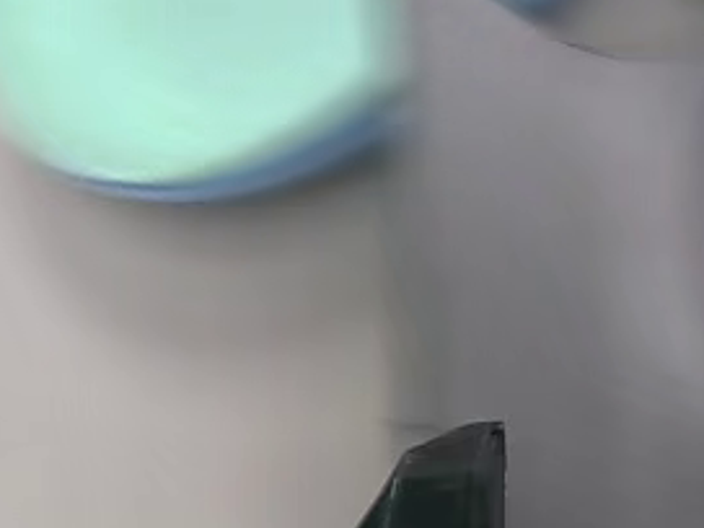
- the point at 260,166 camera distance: 20 centimetres
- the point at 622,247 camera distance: 14 centimetres
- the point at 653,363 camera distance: 14 centimetres
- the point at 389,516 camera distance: 8 centimetres
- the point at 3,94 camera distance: 26 centimetres
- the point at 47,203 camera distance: 24 centimetres
